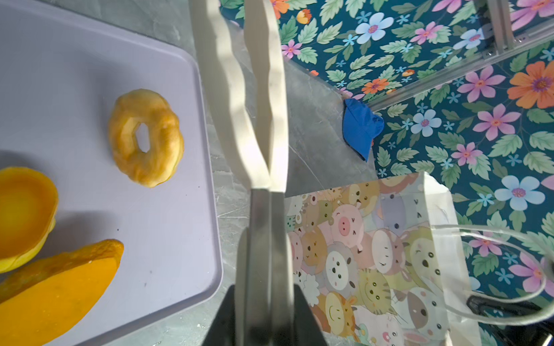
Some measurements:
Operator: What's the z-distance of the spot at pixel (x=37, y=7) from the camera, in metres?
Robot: Approximately 0.253m.
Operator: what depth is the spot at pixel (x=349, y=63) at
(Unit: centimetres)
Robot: About 69.5cm.
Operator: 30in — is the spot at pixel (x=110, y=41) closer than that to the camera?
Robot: yes
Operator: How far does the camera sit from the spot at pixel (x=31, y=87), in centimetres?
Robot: About 24.0cm.
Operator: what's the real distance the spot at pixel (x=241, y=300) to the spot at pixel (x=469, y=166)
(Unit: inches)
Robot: ~34.7in
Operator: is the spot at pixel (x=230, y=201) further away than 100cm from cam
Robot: no
